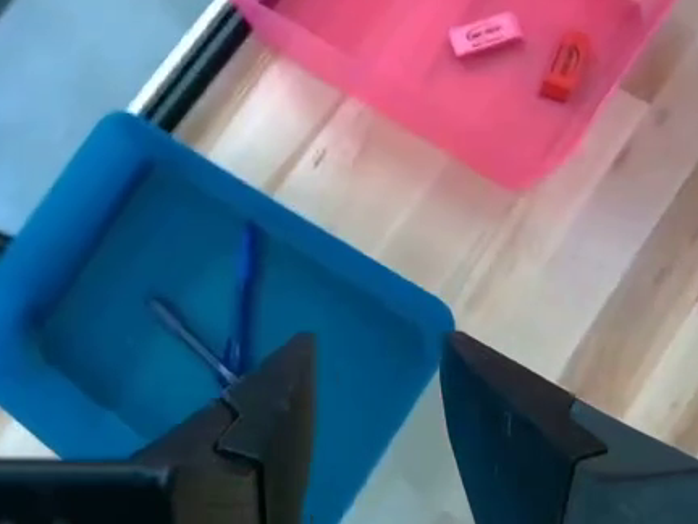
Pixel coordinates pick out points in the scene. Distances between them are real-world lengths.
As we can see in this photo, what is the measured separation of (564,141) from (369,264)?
0.550ft

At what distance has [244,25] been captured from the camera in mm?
399

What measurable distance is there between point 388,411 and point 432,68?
9.52 inches

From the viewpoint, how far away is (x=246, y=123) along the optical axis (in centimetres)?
38.8

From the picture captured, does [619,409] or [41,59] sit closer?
[619,409]

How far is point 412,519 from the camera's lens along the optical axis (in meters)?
0.32

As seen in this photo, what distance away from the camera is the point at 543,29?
0.38m

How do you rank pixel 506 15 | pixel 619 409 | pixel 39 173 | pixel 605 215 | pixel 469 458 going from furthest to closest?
pixel 39 173, pixel 506 15, pixel 605 215, pixel 619 409, pixel 469 458

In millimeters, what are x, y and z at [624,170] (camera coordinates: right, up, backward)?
(182, 60, -349)

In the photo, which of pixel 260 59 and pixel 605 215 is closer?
pixel 605 215

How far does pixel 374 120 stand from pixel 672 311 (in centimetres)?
23.2

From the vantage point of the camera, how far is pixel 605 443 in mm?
63

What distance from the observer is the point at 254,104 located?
390 mm

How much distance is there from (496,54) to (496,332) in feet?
0.65

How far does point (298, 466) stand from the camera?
0.266 ft

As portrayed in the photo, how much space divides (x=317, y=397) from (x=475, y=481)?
26.0 cm

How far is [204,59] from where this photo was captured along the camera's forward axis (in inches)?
15.33

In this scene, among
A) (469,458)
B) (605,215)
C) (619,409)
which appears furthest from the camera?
(605,215)

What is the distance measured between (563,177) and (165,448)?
0.34m

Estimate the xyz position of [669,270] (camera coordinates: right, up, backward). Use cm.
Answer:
(20.2, -0.6, -33.2)

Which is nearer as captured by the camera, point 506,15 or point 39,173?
point 506,15

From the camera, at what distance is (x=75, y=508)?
0.04 metres

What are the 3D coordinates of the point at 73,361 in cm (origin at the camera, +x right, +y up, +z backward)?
(-19.4, -7.0, -36.3)
